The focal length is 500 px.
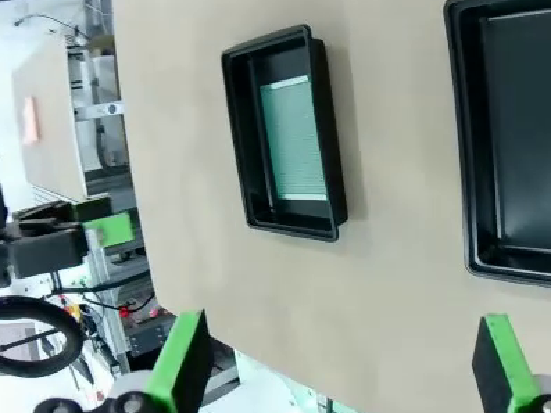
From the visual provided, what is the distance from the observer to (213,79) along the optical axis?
57.2 centimetres

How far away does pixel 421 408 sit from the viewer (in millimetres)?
437

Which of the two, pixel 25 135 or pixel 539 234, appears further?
pixel 25 135

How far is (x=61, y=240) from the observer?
1.154 ft

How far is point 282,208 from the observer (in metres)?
0.53

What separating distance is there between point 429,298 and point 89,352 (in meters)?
1.89

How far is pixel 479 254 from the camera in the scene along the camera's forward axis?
0.32m

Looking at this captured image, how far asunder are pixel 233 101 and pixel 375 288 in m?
0.24

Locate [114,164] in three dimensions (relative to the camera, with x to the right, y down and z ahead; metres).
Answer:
(-0.781, -0.197, 2.307)

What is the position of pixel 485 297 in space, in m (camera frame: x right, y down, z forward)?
(0.160, 0.072, 0.354)

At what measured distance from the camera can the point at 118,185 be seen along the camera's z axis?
7.118ft

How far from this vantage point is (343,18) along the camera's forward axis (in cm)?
39.9

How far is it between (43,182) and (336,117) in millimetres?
2015

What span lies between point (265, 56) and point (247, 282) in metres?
0.28

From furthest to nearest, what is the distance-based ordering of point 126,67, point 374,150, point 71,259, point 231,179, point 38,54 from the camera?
point 38,54 → point 126,67 → point 231,179 → point 374,150 → point 71,259

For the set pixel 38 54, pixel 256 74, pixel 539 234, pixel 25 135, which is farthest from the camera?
pixel 25 135

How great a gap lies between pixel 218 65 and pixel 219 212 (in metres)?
0.19

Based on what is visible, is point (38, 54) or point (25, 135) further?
point (25, 135)

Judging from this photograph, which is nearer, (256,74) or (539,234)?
(539,234)

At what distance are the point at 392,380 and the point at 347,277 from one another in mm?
112

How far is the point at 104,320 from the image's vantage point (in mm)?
1766

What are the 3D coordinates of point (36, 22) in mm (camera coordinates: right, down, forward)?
(-1605, -1177, 2857)

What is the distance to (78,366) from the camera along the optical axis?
2201 millimetres
